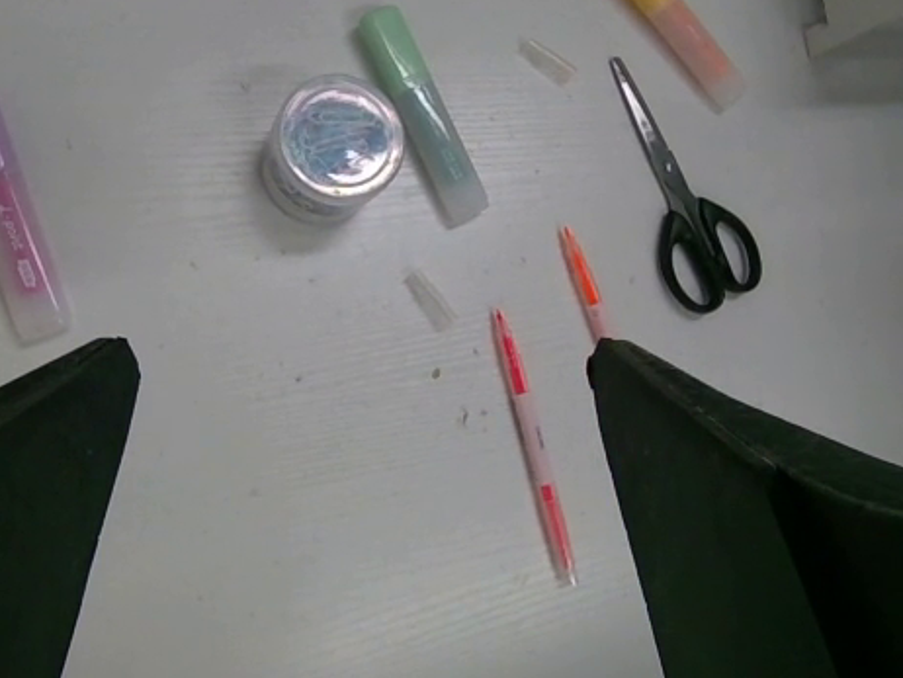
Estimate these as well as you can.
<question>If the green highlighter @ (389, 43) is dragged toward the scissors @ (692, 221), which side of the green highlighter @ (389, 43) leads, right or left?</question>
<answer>right</answer>
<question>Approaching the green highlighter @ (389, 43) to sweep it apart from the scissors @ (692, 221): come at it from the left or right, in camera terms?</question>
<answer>right</answer>
